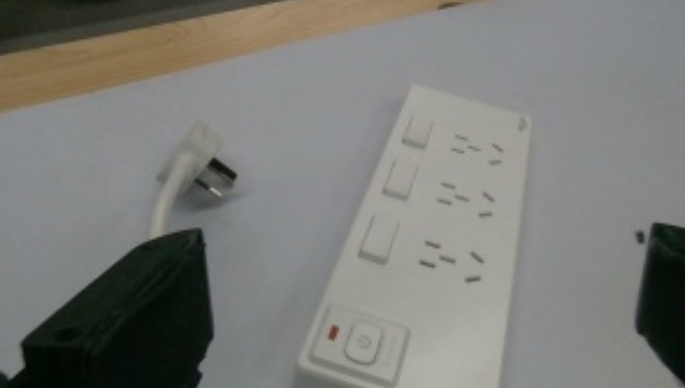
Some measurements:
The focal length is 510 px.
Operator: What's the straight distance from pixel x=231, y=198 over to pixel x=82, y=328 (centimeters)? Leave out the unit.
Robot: 23.5
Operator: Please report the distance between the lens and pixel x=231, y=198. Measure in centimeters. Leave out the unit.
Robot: 29.5
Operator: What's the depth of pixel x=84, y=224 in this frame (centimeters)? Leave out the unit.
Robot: 27.5
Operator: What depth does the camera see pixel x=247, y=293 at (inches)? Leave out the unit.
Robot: 10.0
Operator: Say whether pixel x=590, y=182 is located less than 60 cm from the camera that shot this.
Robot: yes
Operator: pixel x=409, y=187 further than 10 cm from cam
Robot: yes
